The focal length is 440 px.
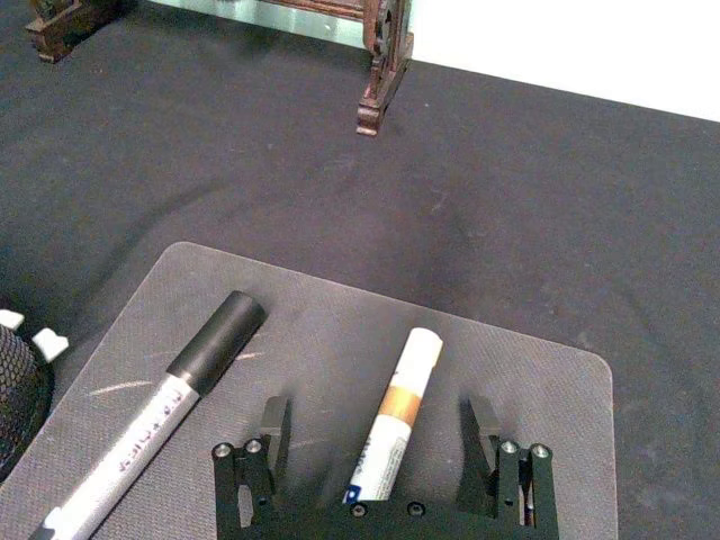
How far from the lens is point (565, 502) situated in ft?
0.56

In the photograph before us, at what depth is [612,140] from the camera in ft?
0.95

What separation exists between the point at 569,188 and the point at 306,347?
0.18 meters

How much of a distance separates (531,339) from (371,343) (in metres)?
0.08

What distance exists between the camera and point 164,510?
0.17 meters

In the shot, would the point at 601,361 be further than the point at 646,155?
No

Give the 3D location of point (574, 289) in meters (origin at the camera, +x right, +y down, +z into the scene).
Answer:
(0.111, 0.010, 0.226)

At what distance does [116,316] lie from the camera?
0.696 ft

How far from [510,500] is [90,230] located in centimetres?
24.0

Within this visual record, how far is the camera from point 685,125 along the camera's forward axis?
29.9cm

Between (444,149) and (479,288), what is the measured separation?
10.5cm

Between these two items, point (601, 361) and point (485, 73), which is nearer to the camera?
point (601, 361)

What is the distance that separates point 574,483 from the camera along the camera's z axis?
174 mm

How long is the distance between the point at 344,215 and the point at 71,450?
16.7cm

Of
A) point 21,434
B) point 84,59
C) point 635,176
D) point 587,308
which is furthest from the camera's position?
point 84,59

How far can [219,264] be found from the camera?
230 millimetres

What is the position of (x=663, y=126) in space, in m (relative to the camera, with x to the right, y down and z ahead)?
(0.208, -0.098, 0.298)

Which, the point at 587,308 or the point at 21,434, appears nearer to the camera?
the point at 21,434

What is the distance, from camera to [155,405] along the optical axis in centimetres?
17.4

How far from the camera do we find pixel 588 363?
20.2 centimetres

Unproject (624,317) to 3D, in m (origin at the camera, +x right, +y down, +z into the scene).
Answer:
(0.132, 0.023, 0.217)

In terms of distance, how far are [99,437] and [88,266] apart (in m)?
0.09

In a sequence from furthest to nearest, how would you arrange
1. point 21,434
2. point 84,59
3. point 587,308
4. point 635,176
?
point 84,59 > point 635,176 > point 587,308 > point 21,434
